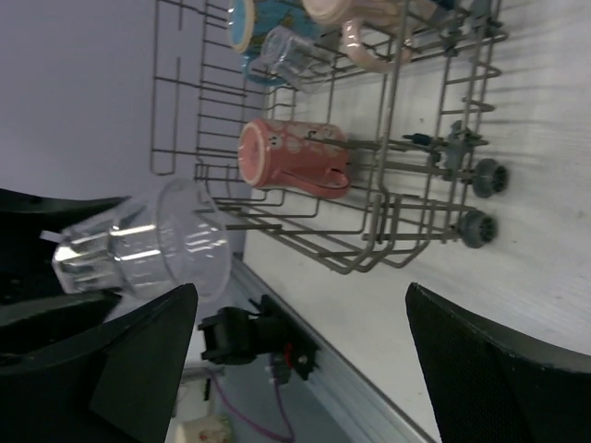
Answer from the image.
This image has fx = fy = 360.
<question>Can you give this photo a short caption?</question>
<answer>Robot gripper holding a clear glass beside a dish rack</answer>
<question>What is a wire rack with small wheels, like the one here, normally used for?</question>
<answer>It normally holds dishes and cups inside a dishwasher while they are washed.</answer>
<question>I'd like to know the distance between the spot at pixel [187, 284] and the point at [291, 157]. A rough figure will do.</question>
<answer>roughly 0.31 m</answer>
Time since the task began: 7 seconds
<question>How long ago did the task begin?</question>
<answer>The task began 7 seconds ago.</answer>
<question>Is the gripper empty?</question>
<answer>No, the gripper is holding something.</answer>
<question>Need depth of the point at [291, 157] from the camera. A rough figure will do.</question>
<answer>It's about 0.42 m away.</answer>
